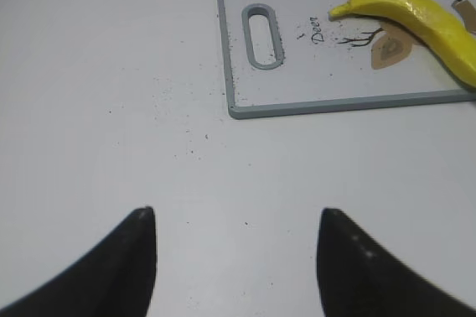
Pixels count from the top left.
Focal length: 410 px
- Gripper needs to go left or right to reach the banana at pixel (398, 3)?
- I'd say right.
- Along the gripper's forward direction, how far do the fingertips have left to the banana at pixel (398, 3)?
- I'd say 374 mm.
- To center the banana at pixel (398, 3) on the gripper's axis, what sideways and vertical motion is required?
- Go 182 mm right and 42 mm up.
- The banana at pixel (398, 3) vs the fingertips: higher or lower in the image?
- The banana at pixel (398, 3) is higher in the image.
